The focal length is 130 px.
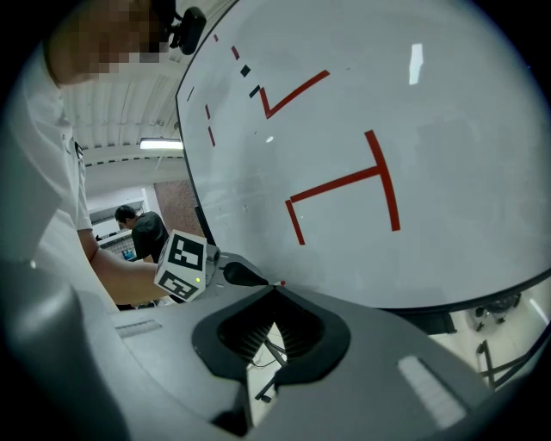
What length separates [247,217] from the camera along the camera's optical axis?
0.952 ft

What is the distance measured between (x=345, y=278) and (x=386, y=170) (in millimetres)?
169

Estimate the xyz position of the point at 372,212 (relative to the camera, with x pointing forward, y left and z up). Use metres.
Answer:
(0.141, -0.118, 0.012)

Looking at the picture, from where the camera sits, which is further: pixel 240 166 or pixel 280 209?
pixel 240 166

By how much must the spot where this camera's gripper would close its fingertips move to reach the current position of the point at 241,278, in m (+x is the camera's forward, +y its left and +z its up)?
(0.149, 0.069, -0.066)

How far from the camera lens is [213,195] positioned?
0.358 meters

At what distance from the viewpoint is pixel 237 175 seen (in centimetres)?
26.8

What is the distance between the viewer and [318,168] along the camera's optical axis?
166 mm

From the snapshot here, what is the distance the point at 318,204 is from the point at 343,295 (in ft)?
0.547

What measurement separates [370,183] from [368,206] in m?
0.029

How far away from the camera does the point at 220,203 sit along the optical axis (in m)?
0.345

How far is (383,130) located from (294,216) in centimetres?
17.2

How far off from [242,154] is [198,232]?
4.591 m

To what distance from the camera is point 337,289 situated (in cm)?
20.4

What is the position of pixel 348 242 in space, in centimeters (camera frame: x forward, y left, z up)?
(17.2, -10.1, -2.9)

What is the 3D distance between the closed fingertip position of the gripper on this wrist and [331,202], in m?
0.130

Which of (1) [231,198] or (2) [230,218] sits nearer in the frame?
(1) [231,198]

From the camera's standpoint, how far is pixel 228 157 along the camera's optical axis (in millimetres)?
267

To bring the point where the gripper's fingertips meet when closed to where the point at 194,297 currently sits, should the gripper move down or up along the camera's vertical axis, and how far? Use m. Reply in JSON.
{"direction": "down", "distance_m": 0.060}

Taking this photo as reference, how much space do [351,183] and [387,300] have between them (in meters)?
0.192

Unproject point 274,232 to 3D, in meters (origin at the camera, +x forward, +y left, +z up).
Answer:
(0.255, 0.007, -0.022)

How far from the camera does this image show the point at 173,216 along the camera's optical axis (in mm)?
4112

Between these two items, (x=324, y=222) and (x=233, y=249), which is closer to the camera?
(x=324, y=222)

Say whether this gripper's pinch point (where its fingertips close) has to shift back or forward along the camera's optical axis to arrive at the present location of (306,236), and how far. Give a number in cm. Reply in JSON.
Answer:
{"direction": "forward", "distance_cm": 10.6}

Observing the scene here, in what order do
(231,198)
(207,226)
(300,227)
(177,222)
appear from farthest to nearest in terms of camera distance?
(177,222) → (207,226) → (231,198) → (300,227)

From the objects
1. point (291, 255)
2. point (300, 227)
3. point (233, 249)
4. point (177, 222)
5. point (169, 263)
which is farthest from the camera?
point (177, 222)

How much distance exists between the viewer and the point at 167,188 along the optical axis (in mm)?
3721
